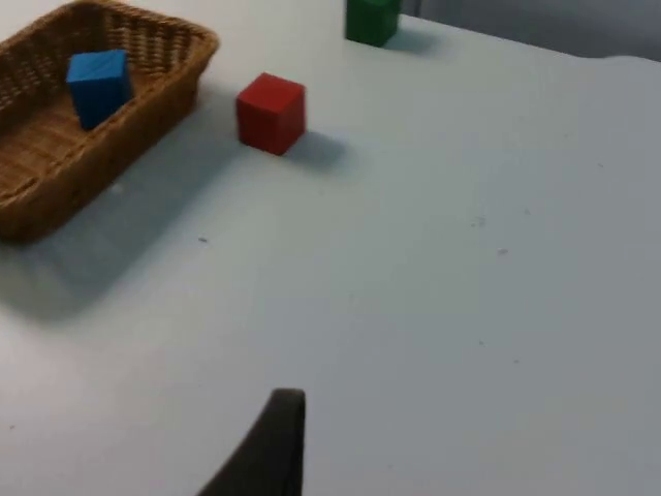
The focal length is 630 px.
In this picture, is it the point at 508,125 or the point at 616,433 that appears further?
the point at 508,125

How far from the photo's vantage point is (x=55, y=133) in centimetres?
62.4

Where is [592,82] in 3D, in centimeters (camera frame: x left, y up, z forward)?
(-28.0, 19.7, 67.8)

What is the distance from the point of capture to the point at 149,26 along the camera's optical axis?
663mm

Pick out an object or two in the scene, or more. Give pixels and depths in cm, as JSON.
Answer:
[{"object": "blue cube", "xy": [98, 85], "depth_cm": 58.6}, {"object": "basket", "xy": [155, 98], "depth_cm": 56.5}]

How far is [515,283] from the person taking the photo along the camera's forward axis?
495 mm

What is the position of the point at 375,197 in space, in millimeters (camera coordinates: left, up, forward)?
(-41, 61, 564)

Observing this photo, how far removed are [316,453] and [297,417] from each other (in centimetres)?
31.5

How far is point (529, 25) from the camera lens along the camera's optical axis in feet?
2.58

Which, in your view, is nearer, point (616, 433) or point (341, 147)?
point (616, 433)

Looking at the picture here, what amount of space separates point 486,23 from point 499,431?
0.58 metres

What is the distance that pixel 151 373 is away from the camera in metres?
0.45

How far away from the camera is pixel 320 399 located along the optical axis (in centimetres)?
42.9

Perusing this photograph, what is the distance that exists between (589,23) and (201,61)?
46.3cm

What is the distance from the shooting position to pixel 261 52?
28.79 inches

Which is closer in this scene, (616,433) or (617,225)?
(616,433)

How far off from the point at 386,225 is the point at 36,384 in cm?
29.6

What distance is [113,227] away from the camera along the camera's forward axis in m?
0.54
